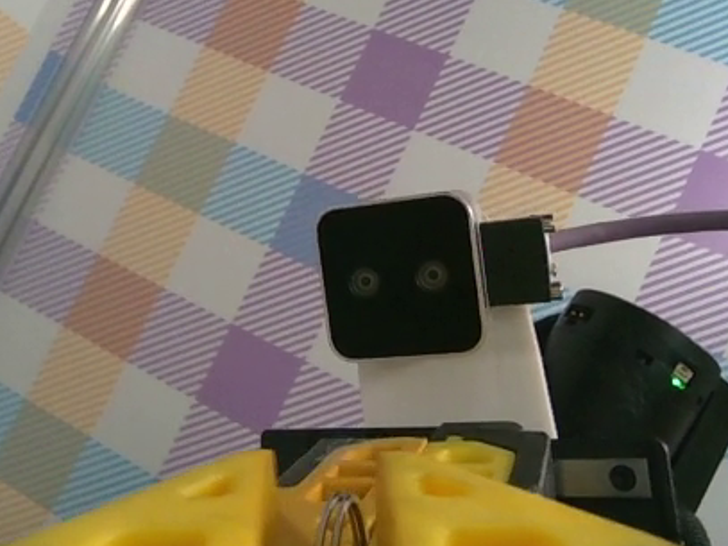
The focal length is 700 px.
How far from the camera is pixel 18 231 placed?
772 millimetres

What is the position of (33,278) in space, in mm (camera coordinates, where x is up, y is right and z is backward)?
(-6, -374, -773)

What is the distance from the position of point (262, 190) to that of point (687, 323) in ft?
1.44

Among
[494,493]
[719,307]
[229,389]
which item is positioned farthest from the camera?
[229,389]

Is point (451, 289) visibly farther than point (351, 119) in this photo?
No

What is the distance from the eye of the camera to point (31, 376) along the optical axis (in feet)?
2.49

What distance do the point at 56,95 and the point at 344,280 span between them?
704 mm

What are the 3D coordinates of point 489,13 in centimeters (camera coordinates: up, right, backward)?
(27.4, 13.2, -73.3)

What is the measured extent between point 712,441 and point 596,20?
0.57 metres

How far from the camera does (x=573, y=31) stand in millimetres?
719

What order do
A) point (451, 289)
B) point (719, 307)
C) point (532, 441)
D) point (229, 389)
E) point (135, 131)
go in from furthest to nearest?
point (135, 131) → point (229, 389) → point (719, 307) → point (451, 289) → point (532, 441)

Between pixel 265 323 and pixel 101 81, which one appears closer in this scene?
pixel 265 323

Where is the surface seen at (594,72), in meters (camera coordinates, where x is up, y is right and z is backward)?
(0.203, 0.233, -0.712)

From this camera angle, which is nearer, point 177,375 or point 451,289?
point 451,289

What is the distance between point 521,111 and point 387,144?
0.460 feet

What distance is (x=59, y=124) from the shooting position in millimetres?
763

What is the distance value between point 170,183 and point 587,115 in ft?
1.46

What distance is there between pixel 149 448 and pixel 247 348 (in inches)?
5.80

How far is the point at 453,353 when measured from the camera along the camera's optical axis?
0.605 ft

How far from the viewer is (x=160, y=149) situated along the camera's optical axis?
2.528ft

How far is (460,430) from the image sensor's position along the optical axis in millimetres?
166

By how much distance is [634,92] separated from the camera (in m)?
0.70

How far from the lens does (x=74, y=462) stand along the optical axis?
2.434 feet
